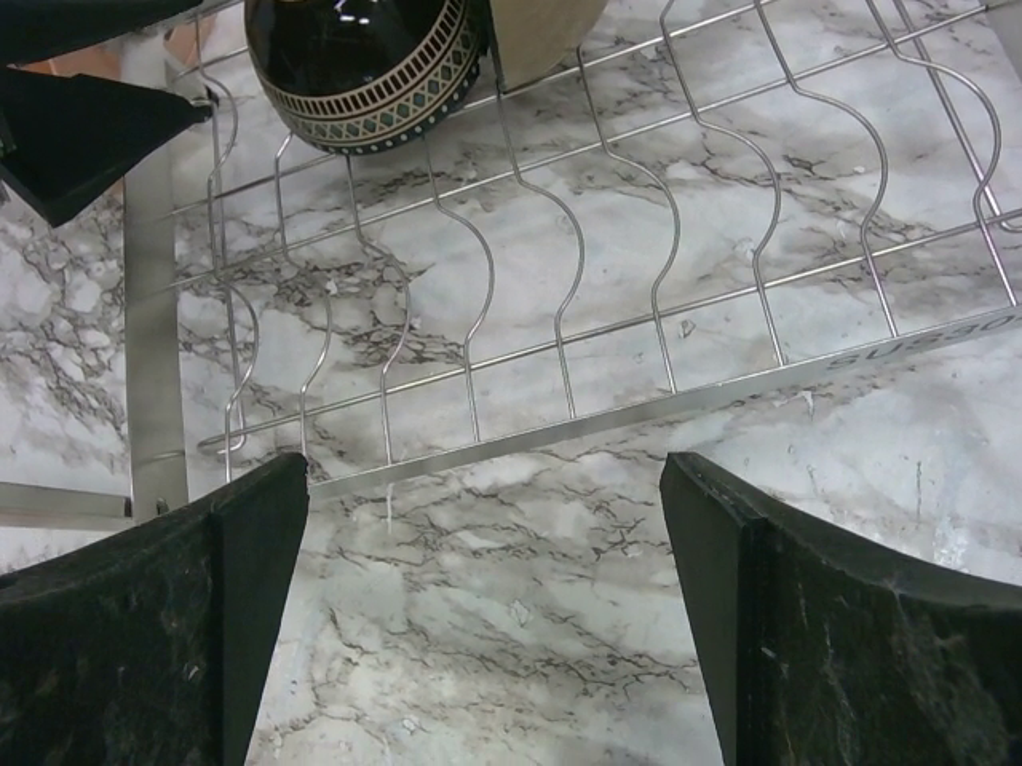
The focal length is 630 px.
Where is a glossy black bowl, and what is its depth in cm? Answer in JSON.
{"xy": [360, 75], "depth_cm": 25.5}
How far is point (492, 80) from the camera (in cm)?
33.9
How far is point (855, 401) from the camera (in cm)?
25.6
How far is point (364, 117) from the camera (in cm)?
26.7
